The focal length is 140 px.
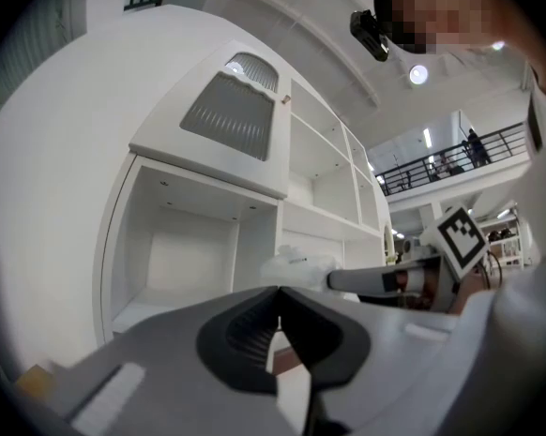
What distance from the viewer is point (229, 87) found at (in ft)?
0.883

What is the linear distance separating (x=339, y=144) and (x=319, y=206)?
0.359 metres

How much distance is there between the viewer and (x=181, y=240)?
376 millimetres

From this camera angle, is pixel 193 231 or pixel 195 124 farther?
pixel 193 231

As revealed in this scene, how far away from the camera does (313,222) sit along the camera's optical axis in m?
0.470

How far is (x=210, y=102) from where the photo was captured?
235mm

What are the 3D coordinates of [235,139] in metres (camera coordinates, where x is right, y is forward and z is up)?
(-0.074, 0.253, 0.156)

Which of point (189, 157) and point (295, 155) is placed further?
point (295, 155)

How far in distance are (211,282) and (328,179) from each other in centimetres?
69.1

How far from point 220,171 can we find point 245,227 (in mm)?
225

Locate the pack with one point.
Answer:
(295, 265)

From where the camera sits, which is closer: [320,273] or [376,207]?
[320,273]

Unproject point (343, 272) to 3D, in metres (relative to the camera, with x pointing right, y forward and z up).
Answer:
(0.083, 0.149, -0.064)

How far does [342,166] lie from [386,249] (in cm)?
165.9

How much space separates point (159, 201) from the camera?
30.3cm

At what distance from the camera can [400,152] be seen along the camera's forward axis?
11.913 feet

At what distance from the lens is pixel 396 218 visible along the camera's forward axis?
370.1cm

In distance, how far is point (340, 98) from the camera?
352.3 centimetres
